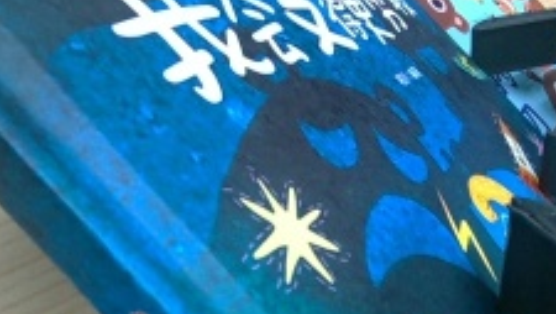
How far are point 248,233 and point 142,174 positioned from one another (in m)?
0.016

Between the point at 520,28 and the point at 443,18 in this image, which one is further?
the point at 443,18

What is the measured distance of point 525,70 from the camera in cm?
26.5

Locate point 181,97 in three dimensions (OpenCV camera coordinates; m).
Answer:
(-0.014, -0.008, 0.081)

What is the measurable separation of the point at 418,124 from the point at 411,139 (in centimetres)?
1.5

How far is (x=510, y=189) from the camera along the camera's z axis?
165mm

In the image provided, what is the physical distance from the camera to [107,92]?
7.3cm

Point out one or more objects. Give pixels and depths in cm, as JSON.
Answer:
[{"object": "blue book", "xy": [270, 164], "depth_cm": 8.4}]

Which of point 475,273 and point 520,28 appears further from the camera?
point 520,28

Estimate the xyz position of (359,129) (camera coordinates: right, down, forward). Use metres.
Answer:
(0.017, -0.006, 0.113)

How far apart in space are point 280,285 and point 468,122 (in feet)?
0.422

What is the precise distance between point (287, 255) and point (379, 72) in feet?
0.299

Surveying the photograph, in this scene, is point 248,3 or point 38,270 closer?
point 248,3

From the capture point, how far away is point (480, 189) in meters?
0.148

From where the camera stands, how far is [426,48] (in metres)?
0.197

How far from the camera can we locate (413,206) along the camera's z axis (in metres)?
0.105

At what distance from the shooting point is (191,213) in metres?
0.069

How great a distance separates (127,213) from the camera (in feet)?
0.205
